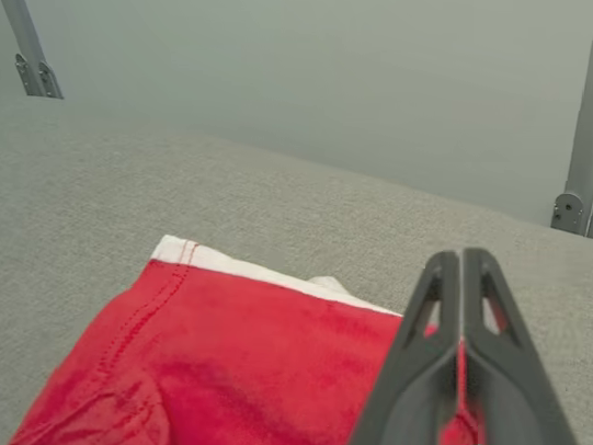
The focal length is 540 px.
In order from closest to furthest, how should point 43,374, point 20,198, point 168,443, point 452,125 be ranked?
point 168,443
point 43,374
point 20,198
point 452,125

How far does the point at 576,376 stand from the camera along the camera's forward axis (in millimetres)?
239

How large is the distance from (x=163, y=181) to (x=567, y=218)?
0.474 meters

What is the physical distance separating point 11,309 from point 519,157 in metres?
0.525

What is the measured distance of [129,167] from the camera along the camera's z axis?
0.465 metres

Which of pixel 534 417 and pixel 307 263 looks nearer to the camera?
pixel 534 417

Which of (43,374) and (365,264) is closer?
(43,374)

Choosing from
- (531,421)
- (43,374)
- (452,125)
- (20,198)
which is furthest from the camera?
(452,125)

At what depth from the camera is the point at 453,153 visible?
2.252 feet

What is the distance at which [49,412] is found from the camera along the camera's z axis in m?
0.207

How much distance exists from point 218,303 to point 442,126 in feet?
1.704

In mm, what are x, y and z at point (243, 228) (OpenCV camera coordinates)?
(-32, 4, 374)

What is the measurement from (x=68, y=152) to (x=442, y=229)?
314 mm

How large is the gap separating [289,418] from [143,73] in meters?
0.903

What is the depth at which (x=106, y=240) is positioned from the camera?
377 mm

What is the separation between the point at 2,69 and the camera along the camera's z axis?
1161 mm

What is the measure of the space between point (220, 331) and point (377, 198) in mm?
215

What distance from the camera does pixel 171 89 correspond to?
3.186 ft

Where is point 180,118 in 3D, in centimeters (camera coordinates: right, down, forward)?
(-18.7, -17.4, 99.6)

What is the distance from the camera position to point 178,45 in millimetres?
908

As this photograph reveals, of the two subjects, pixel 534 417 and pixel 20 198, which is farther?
pixel 20 198

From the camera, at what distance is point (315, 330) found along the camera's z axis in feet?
0.680

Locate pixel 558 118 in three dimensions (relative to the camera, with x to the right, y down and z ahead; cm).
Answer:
(29.4, -11.9, 57.1)
